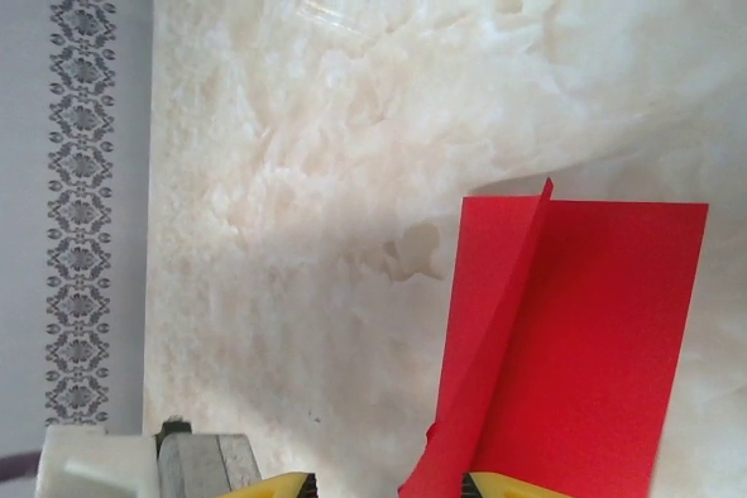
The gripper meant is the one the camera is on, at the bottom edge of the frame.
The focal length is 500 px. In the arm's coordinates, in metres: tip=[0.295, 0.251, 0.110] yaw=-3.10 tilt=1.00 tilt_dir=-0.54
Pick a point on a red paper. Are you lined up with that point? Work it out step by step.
Red paper: at (570, 293)
Where the gripper would land if lowered straight down: (641, 427)
Gap right in the image ≈ -0.021 m
Gap up in the image ≈ 0.043 m
Image right, in the arm's axes = (cos(yaw), sin(yaw)) = (cos(-3.10), sin(-3.10)) = (-0.999, -0.042)
Image up, in the arm's axes = (-sin(yaw), cos(yaw)) = (0.042, -0.999)
Move = gap right · image right + gap up · image up = -0.021 · (-0.999, -0.042) + 0.043 · (0.042, -0.999) = (0.023, -0.042) m
Target = tip + move = (0.295, 0.251) + (0.023, -0.042) = (0.318, 0.209) m
Length of the move = √(0.023² + (-0.042)²) = 0.048 m
Lined up (within 0.02 m)? 0.048 ≥ 0.02, so no
